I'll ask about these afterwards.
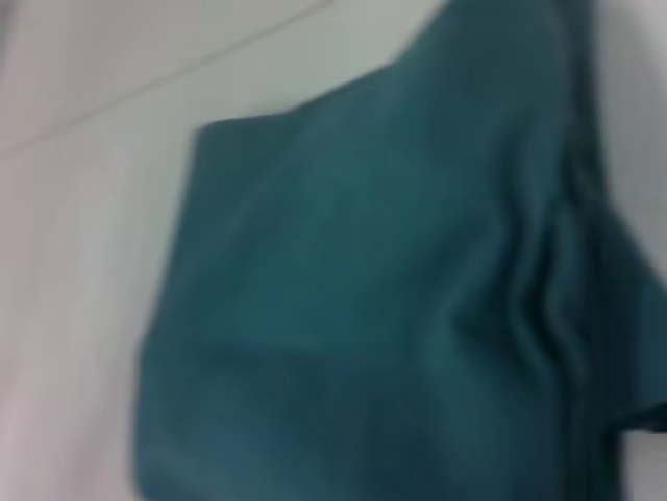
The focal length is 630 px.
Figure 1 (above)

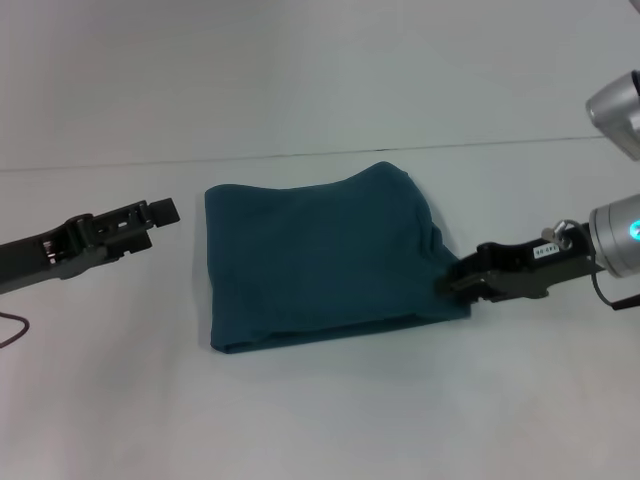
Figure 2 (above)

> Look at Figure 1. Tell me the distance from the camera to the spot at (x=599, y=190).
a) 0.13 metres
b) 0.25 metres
b
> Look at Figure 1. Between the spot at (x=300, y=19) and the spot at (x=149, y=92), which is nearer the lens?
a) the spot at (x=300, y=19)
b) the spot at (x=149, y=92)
a
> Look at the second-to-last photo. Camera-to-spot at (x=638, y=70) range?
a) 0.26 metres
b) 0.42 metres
a
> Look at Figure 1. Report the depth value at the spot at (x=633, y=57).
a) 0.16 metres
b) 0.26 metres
b
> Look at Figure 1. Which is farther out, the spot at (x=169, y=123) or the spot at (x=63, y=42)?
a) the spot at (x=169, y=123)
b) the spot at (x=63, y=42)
b
